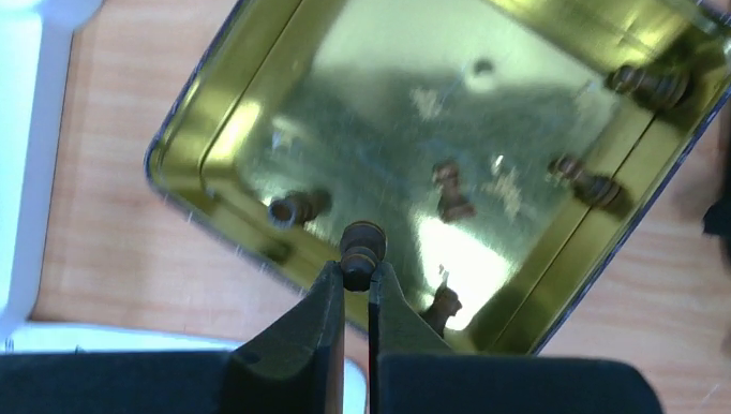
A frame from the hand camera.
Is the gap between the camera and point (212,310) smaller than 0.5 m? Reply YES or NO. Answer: YES
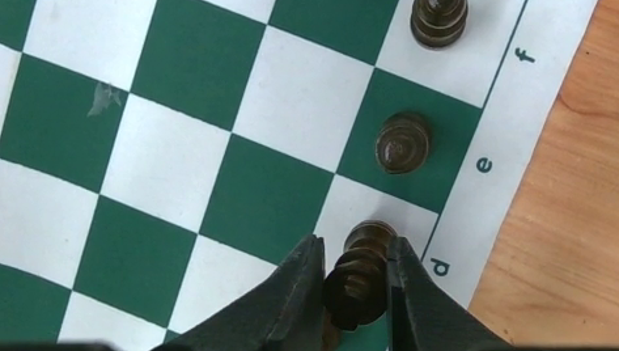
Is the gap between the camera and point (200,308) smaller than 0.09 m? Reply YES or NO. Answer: NO
